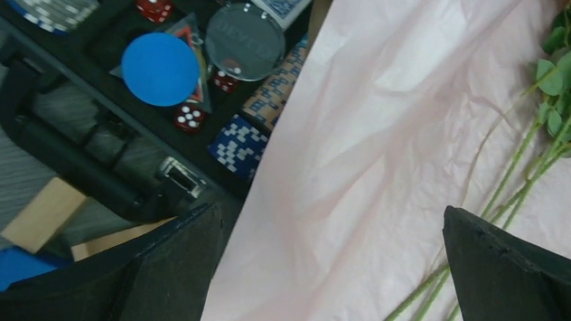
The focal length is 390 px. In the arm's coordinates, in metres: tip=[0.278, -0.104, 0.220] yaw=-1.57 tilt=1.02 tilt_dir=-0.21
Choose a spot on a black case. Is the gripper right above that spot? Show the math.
Black case: at (46, 58)
Where the gripper would land: (281, 210)
Offset right in the image: about -0.145 m
Offset up in the image: about 0.098 m
Image right, in the arm's axes = (cos(yaw), sin(yaw)) = (cos(-1.57), sin(-1.57)) = (0.001, -1.000)
Image up, in the arm's axes = (-sin(yaw), cos(yaw)) = (1.000, 0.001)
Move = offset right * image right + offset up * image up = -0.145 * (0.001, -1.000) + 0.098 * (1.000, 0.001) = (0.098, 0.145) m
New position = tip + move = (0.278, -0.104) + (0.098, 0.145) = (0.376, 0.041) m
Distance to move = sqrt(0.098^2 + 0.145^2) = 0.175 m
Lined up (within 0.02 m)? 0.175 >= 0.02, so no
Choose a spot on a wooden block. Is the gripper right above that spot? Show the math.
Wooden block: at (51, 209)
Where the gripper would land: (281, 210)
Offset right in the image: about -0.145 m
Offset up in the image: about 0.001 m
Image right, in the arm's axes = (cos(yaw), sin(yaw)) = (cos(-1.57), sin(-1.57)) = (0.001, -1.000)
Image up, in the arm's axes = (-sin(yaw), cos(yaw)) = (1.000, 0.001)
Move = offset right * image right + offset up * image up = -0.145 * (0.001, -1.000) + 0.001 * (1.000, 0.001) = (0.001, 0.145) m
New position = tip + move = (0.278, -0.104) + (0.001, 0.145) = (0.279, 0.041) m
Distance to move = sqrt(0.001^2 + 0.145^2) = 0.145 m
Lined up (within 0.02 m)? 0.145 >= 0.02, so no
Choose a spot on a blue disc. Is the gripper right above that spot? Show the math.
Blue disc: at (161, 66)
Where the gripper would land: (281, 210)
Offset right in the image: about -0.075 m
Offset up in the image: about 0.098 m
Image right, in the arm's axes = (cos(yaw), sin(yaw)) = (cos(-1.57), sin(-1.57)) = (0.001, -1.000)
Image up, in the arm's axes = (-sin(yaw), cos(yaw)) = (1.000, 0.001)
Move = offset right * image right + offset up * image up = -0.075 * (0.001, -1.000) + 0.098 * (1.000, 0.001) = (0.098, 0.075) m
New position = tip + move = (0.278, -0.104) + (0.098, 0.075) = (0.376, -0.029) m
Distance to move = sqrt(0.098^2 + 0.075^2) = 0.123 m
Lined up (within 0.02 m)? 0.123 >= 0.02, so no
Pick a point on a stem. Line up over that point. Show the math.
Stem: at (413, 297)
Where the gripper would land: (281, 210)
Offset right in the image: about 0.157 m
Offset up in the image: about -0.087 m
Image right, in the arm's axes = (cos(yaw), sin(yaw)) = (cos(-1.57), sin(-1.57)) = (0.001, -1.000)
Image up, in the arm's axes = (-sin(yaw), cos(yaw)) = (1.000, 0.001)
Move = offset right * image right + offset up * image up = 0.157 * (0.001, -1.000) + (-0.087) * (1.000, 0.001) = (-0.087, -0.157) m
New position = tip + move = (0.278, -0.104) + (-0.087, -0.157) = (0.191, -0.261) m
Distance to move = sqrt((-0.087)^2 + (-0.157)^2) = 0.179 m
Lined up already (within 0.02 m)? 0.179 >= 0.02, so no
